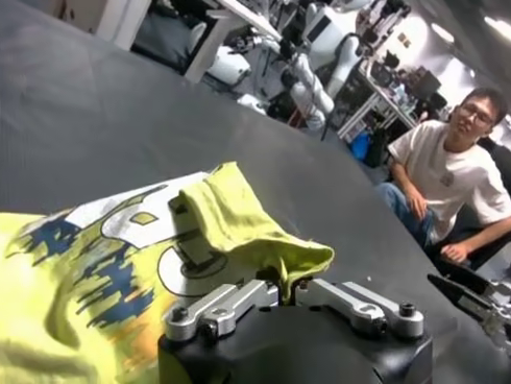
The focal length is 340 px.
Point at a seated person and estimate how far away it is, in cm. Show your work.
Pixel: (446, 168)
Endpoints: (426, 121), (499, 238)
Size in the image = √((499 − 426)² + (238 − 121)²) = 138 px
Real size ≈ 64.1 cm
Depth = focal length × real size / size in the image = 340 × 64.1 / 138 = 157.9 cm
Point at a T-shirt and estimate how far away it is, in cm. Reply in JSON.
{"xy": [51, 283], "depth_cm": 20.3}
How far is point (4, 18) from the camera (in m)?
0.372
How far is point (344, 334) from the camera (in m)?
0.152
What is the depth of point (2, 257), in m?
0.201
